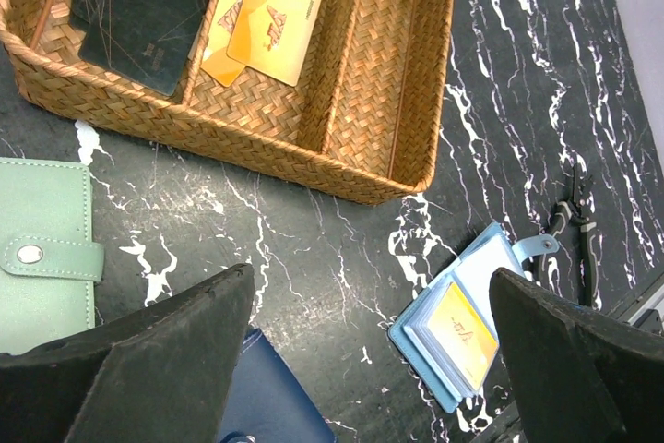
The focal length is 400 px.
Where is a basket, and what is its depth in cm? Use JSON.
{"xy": [268, 148], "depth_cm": 24.0}
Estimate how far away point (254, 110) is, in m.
0.290
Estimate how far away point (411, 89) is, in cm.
35.1
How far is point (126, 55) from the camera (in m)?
0.247
